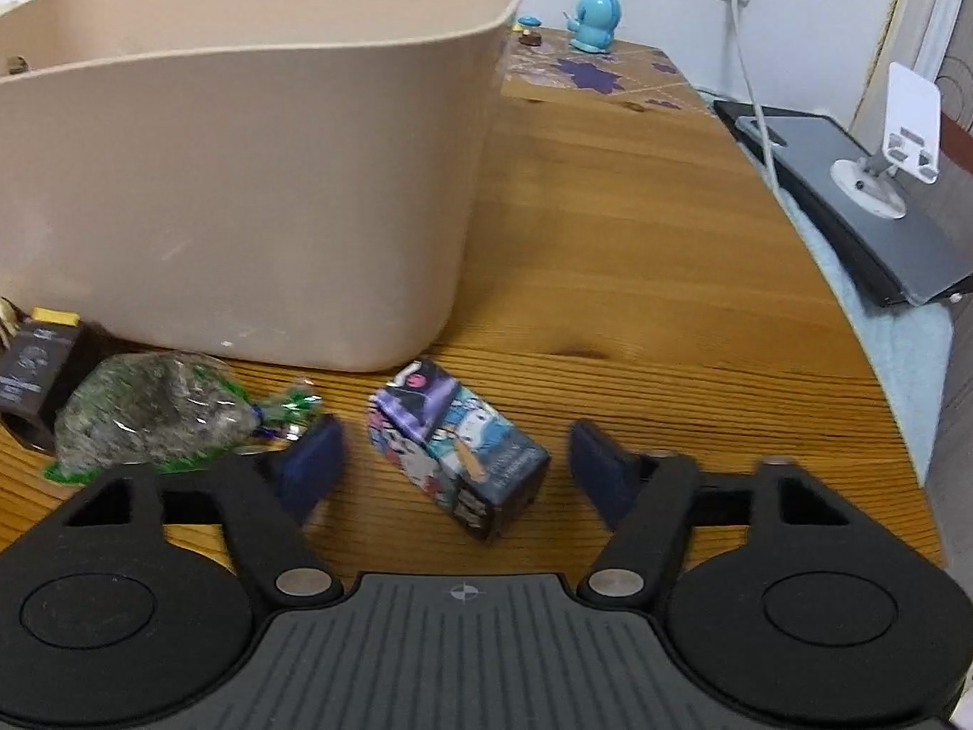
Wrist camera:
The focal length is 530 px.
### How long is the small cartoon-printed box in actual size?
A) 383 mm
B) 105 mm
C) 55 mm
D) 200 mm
C)

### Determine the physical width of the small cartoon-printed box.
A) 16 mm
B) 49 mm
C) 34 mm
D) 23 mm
C)

